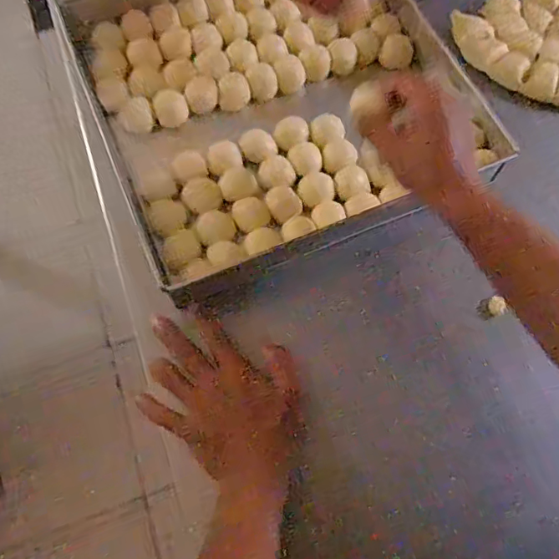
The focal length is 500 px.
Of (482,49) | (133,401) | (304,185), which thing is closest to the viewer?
(133,401)

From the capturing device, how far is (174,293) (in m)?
0.516

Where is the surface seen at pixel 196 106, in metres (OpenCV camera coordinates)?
(-0.100, -0.210, 0.607)

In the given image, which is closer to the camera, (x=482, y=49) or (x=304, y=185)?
(x=304, y=185)

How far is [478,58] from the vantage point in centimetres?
63.0

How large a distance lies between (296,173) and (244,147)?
0.226 feet

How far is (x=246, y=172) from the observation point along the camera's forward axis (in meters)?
0.569

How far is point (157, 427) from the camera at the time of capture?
0.489 meters

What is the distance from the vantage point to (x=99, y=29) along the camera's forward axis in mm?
631

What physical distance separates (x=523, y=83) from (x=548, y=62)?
0.042m

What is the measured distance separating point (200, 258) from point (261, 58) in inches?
11.06

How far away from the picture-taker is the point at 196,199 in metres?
0.557

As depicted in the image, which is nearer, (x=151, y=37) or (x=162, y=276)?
(x=162, y=276)

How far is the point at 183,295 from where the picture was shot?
1.704 ft

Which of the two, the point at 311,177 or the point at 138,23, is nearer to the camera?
the point at 311,177

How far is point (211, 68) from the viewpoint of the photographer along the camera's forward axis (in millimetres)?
622

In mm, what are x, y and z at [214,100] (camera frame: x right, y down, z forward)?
(-79, -219, 612)

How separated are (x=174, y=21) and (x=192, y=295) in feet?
1.230

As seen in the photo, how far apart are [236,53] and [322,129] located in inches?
6.24

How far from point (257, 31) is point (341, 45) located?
109mm

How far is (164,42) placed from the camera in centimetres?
63.4

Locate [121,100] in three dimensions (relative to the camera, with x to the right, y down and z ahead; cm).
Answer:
(-18.7, -21.3, 60.0)

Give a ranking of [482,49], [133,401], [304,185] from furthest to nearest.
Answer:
[482,49] → [304,185] → [133,401]
